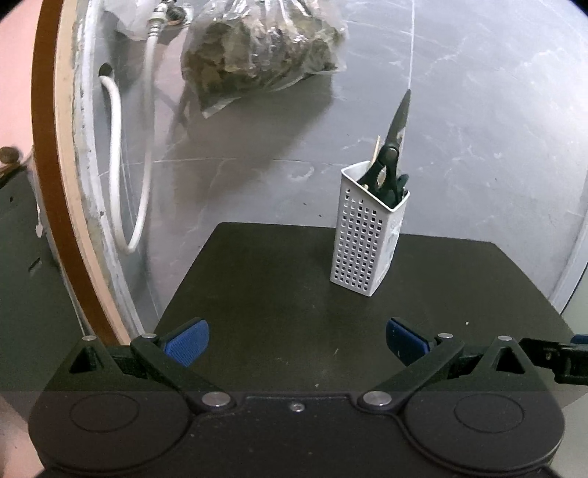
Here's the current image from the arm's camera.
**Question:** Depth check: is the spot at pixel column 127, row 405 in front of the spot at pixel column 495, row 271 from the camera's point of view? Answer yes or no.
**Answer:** yes

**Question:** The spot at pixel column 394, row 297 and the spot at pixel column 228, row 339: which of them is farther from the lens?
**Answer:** spot at pixel column 394, row 297

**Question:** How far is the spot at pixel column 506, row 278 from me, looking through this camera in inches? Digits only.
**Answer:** 17.7

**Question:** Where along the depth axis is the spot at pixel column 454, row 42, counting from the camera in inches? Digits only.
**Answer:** 14.5

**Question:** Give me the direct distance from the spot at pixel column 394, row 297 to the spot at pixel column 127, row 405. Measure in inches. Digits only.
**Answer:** 15.6

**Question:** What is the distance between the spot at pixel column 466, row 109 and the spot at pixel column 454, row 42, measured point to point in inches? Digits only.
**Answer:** 6.1

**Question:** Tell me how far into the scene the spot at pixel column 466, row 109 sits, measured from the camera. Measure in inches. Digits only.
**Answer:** 17.5

